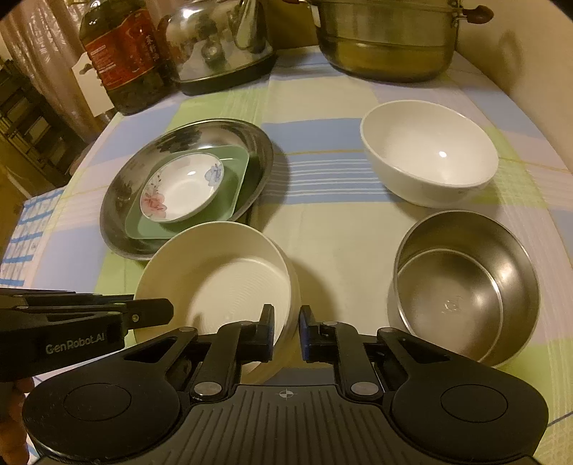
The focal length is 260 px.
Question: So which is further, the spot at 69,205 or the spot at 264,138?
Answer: the spot at 69,205

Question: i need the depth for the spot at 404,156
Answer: 23.2cm

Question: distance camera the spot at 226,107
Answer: 39.5cm

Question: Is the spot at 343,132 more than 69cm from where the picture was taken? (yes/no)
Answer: no

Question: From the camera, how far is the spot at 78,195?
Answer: 35.4cm

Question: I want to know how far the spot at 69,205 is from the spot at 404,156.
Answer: 50.0cm

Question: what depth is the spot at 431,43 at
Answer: 27.2cm

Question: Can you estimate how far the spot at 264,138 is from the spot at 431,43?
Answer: 31.3cm

